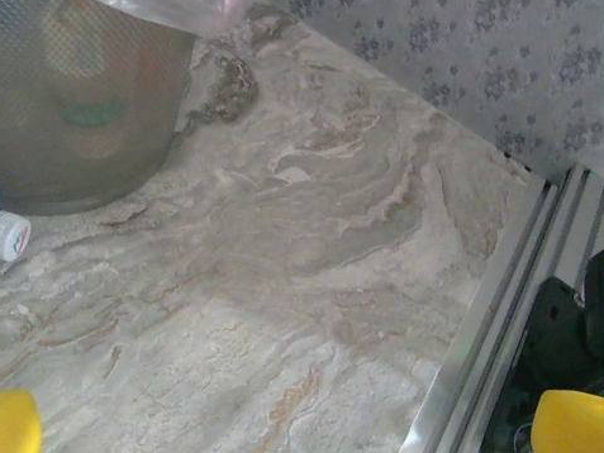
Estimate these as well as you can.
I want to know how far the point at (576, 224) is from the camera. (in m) 0.568 meters from the camera.
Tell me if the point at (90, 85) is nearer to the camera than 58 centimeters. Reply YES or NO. YES
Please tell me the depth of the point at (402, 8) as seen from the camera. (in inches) Close to 25.4 inches.
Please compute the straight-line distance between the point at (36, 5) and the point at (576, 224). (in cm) About 55.9 centimeters, straight-line.
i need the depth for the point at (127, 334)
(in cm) 34.2 centimeters.
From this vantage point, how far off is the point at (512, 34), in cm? 59.5 centimeters or so.
